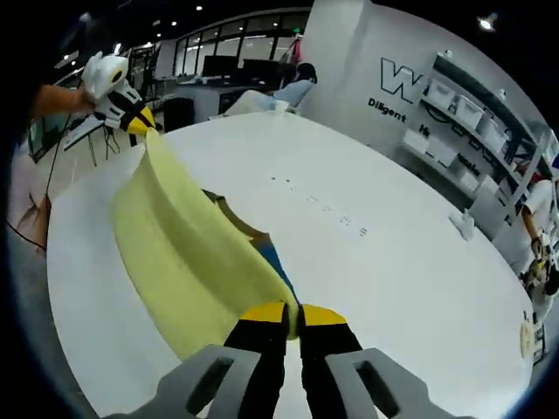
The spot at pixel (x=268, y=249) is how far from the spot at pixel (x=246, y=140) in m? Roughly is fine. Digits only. 0.41
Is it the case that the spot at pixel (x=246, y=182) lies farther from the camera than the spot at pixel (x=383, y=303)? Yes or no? Yes.
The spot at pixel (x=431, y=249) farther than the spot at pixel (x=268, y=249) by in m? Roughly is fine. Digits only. 0.09
